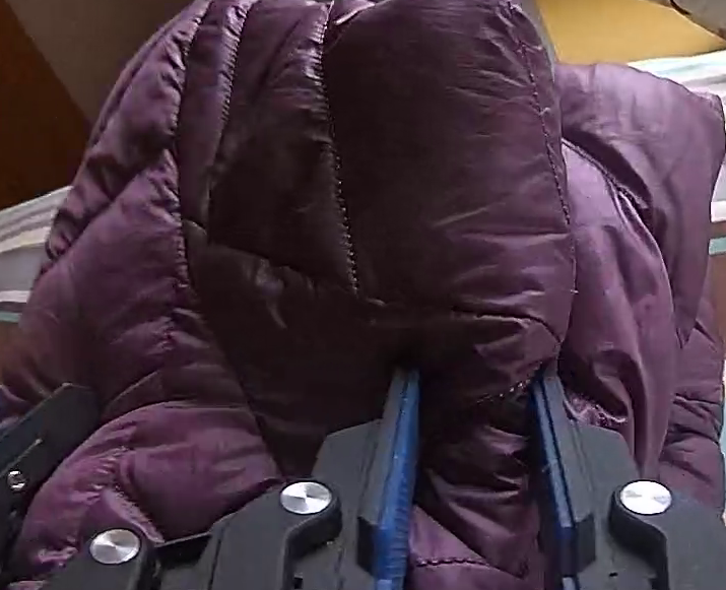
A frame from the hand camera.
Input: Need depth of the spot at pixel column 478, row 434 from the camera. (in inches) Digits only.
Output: 4.3
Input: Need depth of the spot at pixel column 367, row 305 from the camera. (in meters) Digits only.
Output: 0.119
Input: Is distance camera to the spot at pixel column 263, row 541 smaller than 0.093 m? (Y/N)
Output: Y
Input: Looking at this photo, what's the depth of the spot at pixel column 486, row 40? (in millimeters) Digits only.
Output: 112
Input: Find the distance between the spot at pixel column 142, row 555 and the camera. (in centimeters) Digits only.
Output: 7.1
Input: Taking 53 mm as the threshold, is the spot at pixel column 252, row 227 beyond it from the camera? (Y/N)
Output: Y
